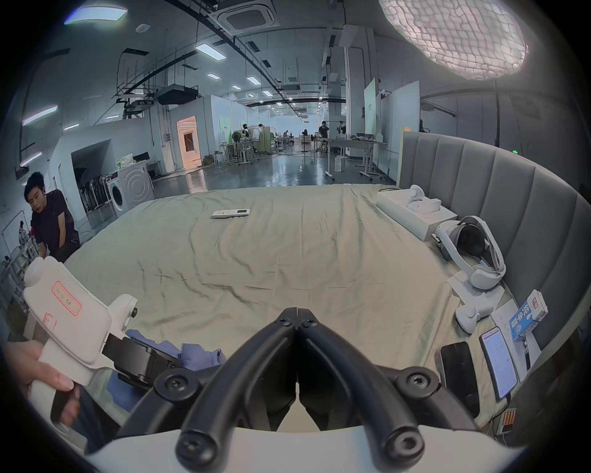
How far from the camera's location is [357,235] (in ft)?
1.675

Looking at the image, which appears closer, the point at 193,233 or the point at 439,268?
the point at 439,268

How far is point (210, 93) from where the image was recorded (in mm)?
5145

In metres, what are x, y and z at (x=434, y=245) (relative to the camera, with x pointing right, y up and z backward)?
(0.440, -0.028, -0.440)

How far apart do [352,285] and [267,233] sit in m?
0.308

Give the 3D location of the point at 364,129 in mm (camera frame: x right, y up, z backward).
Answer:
(2217, 3437, -4660)

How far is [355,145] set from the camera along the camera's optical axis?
9.242 feet

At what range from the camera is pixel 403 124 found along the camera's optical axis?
2191 millimetres

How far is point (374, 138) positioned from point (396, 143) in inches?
21.10

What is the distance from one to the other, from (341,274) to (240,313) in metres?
0.230

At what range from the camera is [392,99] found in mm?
2337

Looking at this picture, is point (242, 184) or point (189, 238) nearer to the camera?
point (189, 238)

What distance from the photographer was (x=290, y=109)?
5.658 metres

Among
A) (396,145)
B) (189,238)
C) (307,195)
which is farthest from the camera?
(396,145)

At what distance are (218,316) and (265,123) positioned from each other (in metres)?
7.340

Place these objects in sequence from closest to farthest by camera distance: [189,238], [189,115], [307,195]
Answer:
[189,238]
[307,195]
[189,115]

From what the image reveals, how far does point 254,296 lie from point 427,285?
15.29 inches

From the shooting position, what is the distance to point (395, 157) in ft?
8.906

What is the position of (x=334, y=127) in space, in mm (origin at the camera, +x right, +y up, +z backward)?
(1449, 4079, -5643)

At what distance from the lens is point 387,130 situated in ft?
9.609

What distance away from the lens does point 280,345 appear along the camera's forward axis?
68mm

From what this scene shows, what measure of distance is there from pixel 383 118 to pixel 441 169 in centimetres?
364.1

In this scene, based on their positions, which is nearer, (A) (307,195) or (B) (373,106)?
(A) (307,195)
